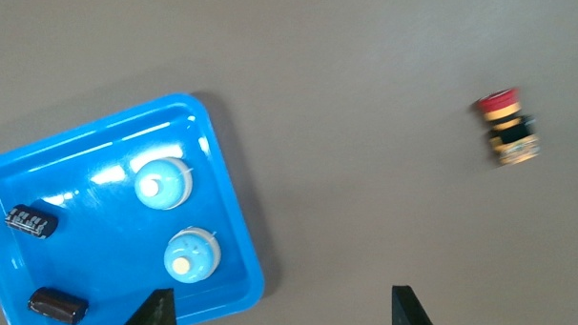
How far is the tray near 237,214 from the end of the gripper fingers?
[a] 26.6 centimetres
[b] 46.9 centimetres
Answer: [a] 26.6 centimetres
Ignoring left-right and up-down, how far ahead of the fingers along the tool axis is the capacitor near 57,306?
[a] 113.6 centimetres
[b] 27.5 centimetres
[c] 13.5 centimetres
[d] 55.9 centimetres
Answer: [b] 27.5 centimetres
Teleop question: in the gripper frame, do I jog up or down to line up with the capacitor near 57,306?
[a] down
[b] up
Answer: [a] down
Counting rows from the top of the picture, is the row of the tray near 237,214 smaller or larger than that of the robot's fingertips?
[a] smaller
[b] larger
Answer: [a] smaller
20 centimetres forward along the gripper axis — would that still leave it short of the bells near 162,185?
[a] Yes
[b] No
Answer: [a] Yes
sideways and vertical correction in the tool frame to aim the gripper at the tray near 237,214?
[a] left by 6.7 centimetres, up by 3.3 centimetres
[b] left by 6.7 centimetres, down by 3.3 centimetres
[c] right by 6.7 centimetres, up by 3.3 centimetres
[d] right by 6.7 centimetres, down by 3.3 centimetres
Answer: [b] left by 6.7 centimetres, down by 3.3 centimetres
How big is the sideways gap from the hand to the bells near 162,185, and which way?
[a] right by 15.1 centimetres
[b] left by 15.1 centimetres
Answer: [b] left by 15.1 centimetres
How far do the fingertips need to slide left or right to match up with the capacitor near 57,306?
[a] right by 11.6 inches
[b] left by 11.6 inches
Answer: [b] left by 11.6 inches
